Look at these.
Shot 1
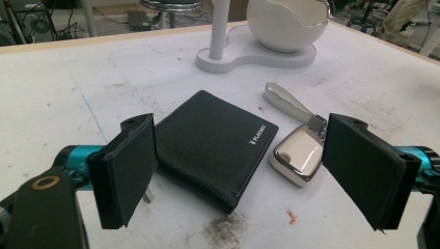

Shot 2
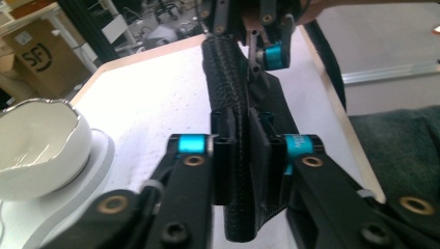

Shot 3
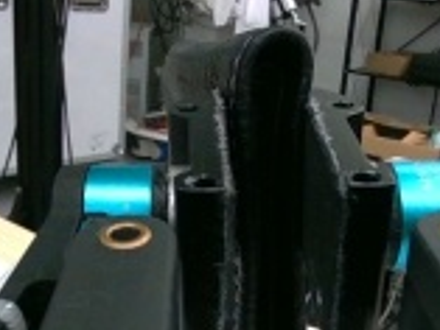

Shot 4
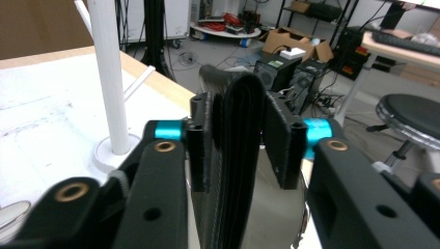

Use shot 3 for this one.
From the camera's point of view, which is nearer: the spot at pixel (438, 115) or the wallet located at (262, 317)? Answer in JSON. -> {"answer": "wallet located at (262, 317)"}
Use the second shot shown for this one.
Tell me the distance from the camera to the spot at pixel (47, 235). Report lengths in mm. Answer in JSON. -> {"answer_mm": 268}
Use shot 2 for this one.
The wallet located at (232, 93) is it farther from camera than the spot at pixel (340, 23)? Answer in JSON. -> {"answer": false}
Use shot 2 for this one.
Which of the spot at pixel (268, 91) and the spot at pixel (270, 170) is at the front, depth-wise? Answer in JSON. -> {"answer": "spot at pixel (270, 170)"}
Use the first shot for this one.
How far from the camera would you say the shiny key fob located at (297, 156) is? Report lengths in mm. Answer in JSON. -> {"answer_mm": 205}
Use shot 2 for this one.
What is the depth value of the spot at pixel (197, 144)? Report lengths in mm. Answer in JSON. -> {"answer_mm": 89}
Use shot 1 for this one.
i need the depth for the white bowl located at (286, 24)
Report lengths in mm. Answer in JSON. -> {"answer_mm": 332}
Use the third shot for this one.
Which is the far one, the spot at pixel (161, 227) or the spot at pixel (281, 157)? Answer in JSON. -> {"answer": "spot at pixel (281, 157)"}
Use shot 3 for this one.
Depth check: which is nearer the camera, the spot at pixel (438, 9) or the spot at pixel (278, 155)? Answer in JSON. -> {"answer": "spot at pixel (278, 155)"}
